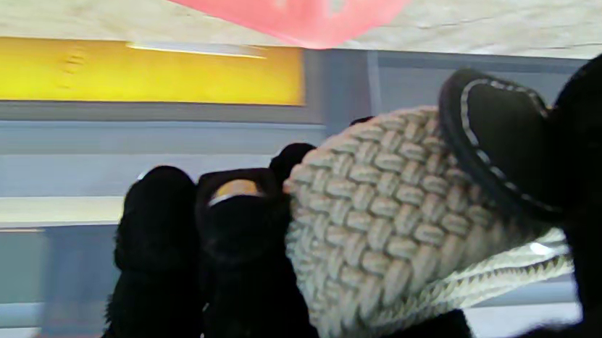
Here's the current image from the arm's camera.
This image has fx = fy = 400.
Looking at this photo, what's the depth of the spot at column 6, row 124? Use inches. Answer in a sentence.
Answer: From where the picture was taken, the spot at column 6, row 124 is about 14.3 in away.
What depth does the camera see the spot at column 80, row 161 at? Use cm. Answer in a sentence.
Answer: In camera coordinates, the spot at column 80, row 161 has a depth of 35.8 cm.
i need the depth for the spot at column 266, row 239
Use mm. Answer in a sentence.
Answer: The depth of the spot at column 266, row 239 is 84 mm.
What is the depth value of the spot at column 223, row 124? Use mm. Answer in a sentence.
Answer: The spot at column 223, row 124 appears at a camera distance of 375 mm.
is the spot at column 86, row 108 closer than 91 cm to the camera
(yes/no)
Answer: yes
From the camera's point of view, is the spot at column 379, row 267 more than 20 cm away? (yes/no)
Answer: no
